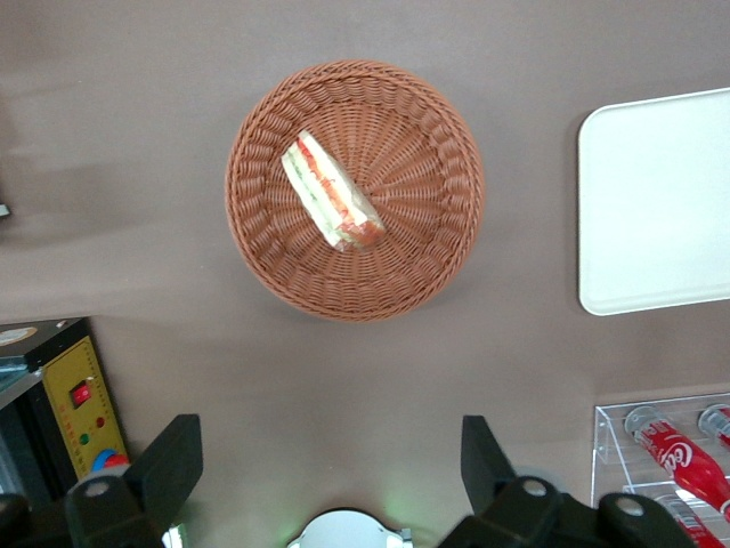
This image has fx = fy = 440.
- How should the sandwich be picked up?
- Grip it gently across its narrow sides so it doesn't get squashed.
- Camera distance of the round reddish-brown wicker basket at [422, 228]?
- 55.2 centimeters
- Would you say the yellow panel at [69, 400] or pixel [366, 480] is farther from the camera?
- pixel [366, 480]
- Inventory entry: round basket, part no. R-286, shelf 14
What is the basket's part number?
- R-286
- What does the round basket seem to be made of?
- Woven wicker or similar
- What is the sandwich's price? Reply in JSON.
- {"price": null, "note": "can't tell from the photo"}
